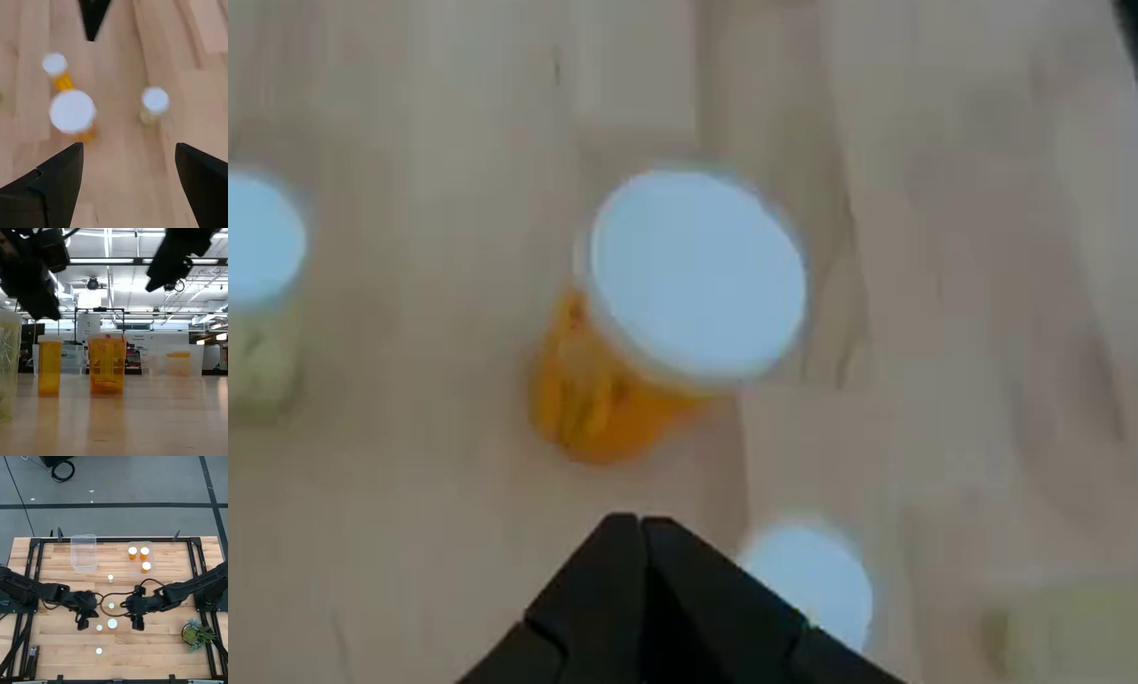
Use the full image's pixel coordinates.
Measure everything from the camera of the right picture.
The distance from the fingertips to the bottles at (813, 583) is 5 centimeters.
